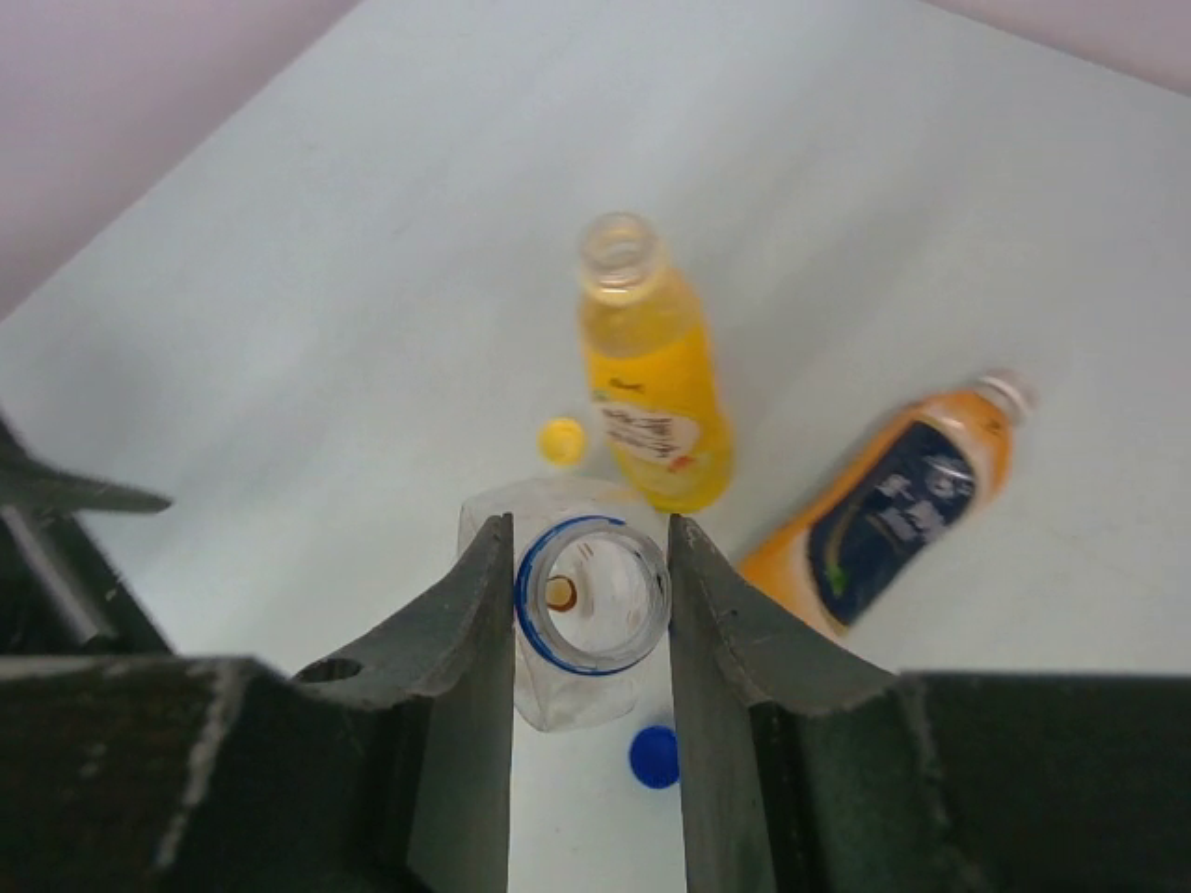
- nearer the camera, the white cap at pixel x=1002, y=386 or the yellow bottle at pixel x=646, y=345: yellow bottle
